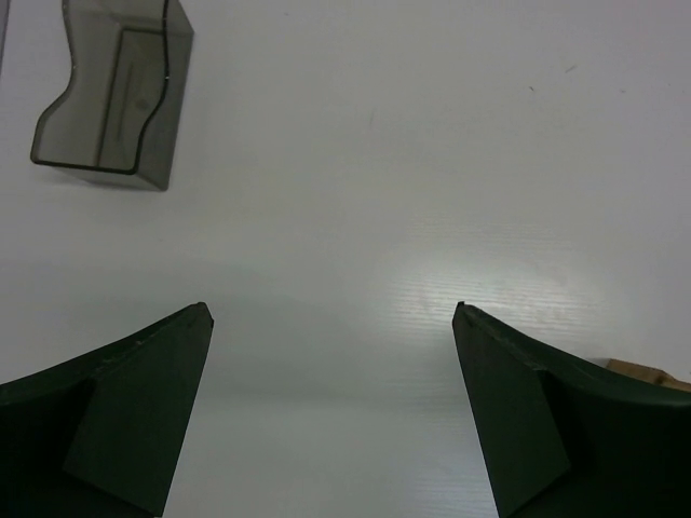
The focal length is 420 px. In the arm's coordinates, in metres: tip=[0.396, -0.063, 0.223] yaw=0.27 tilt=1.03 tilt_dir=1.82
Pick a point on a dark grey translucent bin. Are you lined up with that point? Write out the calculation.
Dark grey translucent bin: at (109, 132)
Spot straight below the gripper: (334, 321)
Gap right in the image ≈ -0.199 m
Gap up in the image ≈ 0.167 m
Image right, in the arm's axes = (cos(yaw), sin(yaw)) = (cos(0.27), sin(0.27)) = (0.964, 0.267)
Image up, in the arm's axes = (-sin(yaw), cos(yaw)) = (-0.267, 0.964)
Move = gap right × image right + gap up × image up = -0.199 × (0.964, 0.267) + 0.167 × (-0.267, 0.964) = (-0.236, 0.108) m
New position = tip + move = (0.396, -0.063) + (-0.236, 0.108) = (0.160, 0.045) m
Length of the move = √((-0.236)² + 0.108²) = 0.260 m
Lined up (within 0.02 m)? 0.260 ≥ 0.02, so no
